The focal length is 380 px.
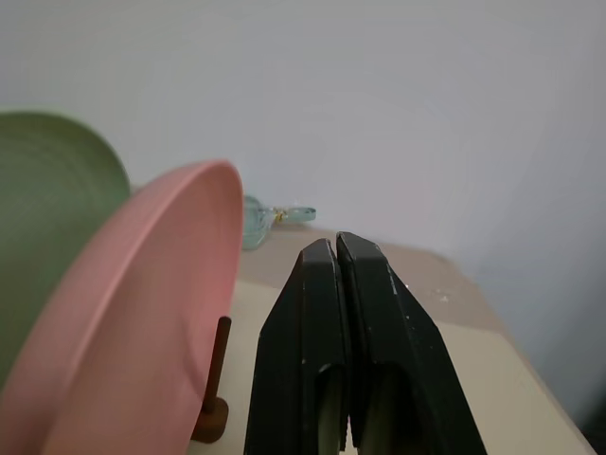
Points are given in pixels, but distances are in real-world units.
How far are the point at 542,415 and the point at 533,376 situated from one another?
58mm

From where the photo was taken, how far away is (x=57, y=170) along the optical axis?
173mm

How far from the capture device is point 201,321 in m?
0.211

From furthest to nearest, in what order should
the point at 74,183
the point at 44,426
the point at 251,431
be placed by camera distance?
the point at 74,183 → the point at 44,426 → the point at 251,431

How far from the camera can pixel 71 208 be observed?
0.599 ft

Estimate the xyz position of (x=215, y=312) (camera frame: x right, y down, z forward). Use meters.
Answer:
(-0.052, 0.055, 0.233)

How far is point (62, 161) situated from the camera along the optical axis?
17.5cm

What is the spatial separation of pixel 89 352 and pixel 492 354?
0.429m

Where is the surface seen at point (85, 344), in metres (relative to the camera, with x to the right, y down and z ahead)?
(-0.046, 0.026, 0.079)

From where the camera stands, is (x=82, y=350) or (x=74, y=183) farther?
(x=74, y=183)

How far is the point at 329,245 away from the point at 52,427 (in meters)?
0.068

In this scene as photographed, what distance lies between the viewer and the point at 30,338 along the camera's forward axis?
77 mm

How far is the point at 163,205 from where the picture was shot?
0.354 feet

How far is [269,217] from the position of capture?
0.539 meters

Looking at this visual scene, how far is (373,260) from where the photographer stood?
0.076 metres

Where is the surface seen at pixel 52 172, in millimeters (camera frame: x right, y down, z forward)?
(-115, -25, 171)

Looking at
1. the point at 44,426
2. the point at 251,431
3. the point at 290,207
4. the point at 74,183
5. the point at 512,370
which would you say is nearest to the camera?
the point at 251,431

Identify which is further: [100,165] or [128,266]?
[100,165]

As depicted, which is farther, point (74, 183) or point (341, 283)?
point (74, 183)

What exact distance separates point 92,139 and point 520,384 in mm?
427

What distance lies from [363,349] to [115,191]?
18.3 centimetres

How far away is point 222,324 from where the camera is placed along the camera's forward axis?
8.53 inches

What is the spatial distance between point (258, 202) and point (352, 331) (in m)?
0.530
